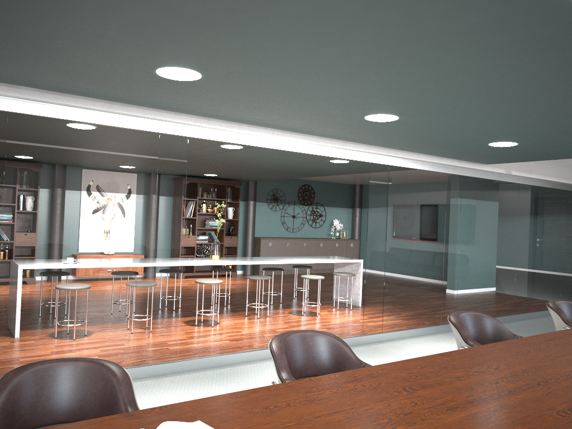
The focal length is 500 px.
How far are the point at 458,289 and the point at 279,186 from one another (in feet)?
20.3

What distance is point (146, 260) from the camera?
377cm

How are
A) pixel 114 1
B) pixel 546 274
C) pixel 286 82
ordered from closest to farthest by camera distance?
pixel 114 1, pixel 286 82, pixel 546 274

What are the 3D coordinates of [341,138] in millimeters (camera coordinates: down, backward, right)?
(-711, -4620, 518)

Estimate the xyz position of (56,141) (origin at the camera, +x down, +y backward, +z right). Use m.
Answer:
(-0.50, -3.40, -1.57)

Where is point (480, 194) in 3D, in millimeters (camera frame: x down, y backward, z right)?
(-249, -6229, 2441)

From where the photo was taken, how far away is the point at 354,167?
7.04 m

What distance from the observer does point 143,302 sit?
3.77 metres

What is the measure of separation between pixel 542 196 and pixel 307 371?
20.2ft

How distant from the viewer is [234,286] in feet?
29.4

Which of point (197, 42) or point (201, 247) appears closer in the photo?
point (197, 42)

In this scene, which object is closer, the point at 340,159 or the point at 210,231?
the point at 340,159

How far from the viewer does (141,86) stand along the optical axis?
3.04 metres

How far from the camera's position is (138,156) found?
372 centimetres

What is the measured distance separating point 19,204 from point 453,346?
4.26 m

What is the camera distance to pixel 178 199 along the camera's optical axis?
3.93 m

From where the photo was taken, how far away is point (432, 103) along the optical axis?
314 cm

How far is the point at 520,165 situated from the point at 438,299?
226cm

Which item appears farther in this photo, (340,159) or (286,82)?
(340,159)

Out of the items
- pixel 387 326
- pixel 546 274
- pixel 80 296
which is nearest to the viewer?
pixel 80 296

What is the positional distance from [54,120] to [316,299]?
5.31 metres

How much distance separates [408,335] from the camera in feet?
18.0

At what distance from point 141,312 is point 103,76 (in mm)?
1782
